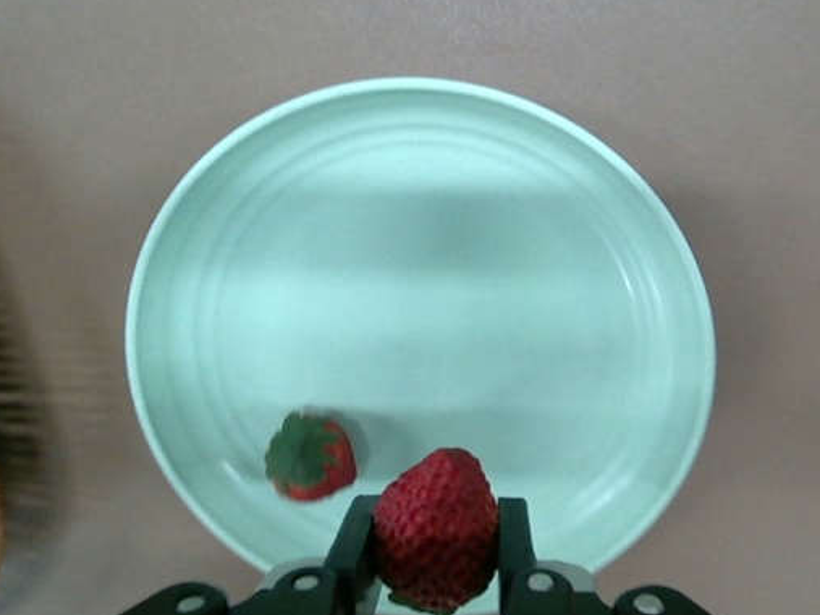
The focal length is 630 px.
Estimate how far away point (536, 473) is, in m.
0.24
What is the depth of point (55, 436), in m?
0.25
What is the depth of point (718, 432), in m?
0.24
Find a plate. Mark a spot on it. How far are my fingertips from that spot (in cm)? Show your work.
Where the fingertips would meet: at (437, 533), depth ≈ 16.4 cm
Plate: at (424, 191), depth ≈ 21.1 cm
Ahead = object depth − fingertip depth = 21.1 − 16.4 = 4.7 cm
Right of the fingertips ≈ -0.7 cm
Down from the fingertips ≈ -9.7 cm
Distance = √(ahead² + right² + down²) = √(4.7² + (-0.7)² + (-9.7)²) = 10.8 cm
